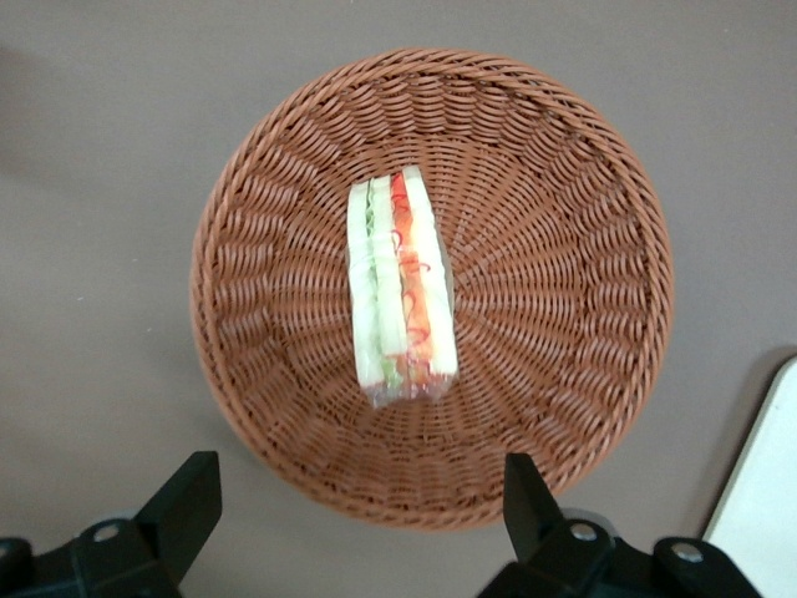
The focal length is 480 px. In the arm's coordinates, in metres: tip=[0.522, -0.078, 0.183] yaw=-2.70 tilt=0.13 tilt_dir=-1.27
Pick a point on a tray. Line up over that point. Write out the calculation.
Tray: pixel (766, 498)
Where the gripper would land: (379, 367)
Offset right in the picture ≈ 0.289 m
Offset up in the picture ≈ -0.105 m
Picture right, in the arm's axes = (cos(yaw), sin(yaw)) = (cos(-2.70), sin(-2.70)) = (-0.904, -0.427)
Picture up, in the arm's axes = (-sin(yaw), cos(yaw)) = (0.427, -0.904)
Move = offset right · picture right + offset up · picture up = 0.289 · (-0.904, -0.427) + (-0.105) · (0.427, -0.904) = (-0.306, -0.028) m
Goal = tip + move = (0.522, -0.078) + (-0.306, -0.028) = (0.216, -0.106) m
Length of the move = √((-0.306)² + (-0.028)²) = 0.307 m
Lined up before the move (within 0.02 m)? 0.307 ≥ 0.02, so no
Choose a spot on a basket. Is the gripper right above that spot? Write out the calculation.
Basket: pixel (559, 287)
Where the gripper would land: (379, 367)
Offset right in the picture ≈ 0.126 m
Offset up in the picture ≈ 0.056 m
Picture right, in the arm's axes = (cos(yaw), sin(yaw)) = (cos(-2.70), sin(-2.70)) = (-0.904, -0.427)
Picture up, in the arm's axes = (-sin(yaw), cos(yaw)) = (0.427, -0.904)
Move = offset right · picture right + offset up · picture up = 0.126 · (-0.904, -0.427) + 0.056 · (0.427, -0.904) = (-0.090, -0.104) m
Goal = tip + move = (0.522, -0.078) + (-0.090, -0.104) = (0.432, -0.182) m
Length of the move = √((-0.090)² + (-0.104)²) = 0.138 m
Lined up (within 0.02 m)? 0.138 ≥ 0.02, so no
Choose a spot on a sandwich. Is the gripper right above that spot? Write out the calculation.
Sandwich: pixel (399, 300)
Where the gripper would land: (379, 367)
Offset right in the picture ≈ 0.013 m
Offset up in the picture ≈ 0.051 m
Picture right, in the arm's axes = (cos(yaw), sin(yaw)) = (cos(-2.70), sin(-2.70)) = (-0.904, -0.427)
Picture up, in the arm's axes = (-sin(yaw), cos(yaw)) = (0.427, -0.904)
Move = offset right · picture right + offset up · picture up = 0.013 · (-0.904, -0.427) + 0.051 · (0.427, -0.904) = (0.010, -0.052) m
Goal = tip + move = (0.522, -0.078) + (0.010, -0.052) = (0.532, -0.130) m
Length of the move = √(0.010² + (-0.052)²) = 0.053 m
Lined up (within 0.02 m)? 0.053 ≥ 0.02, so no
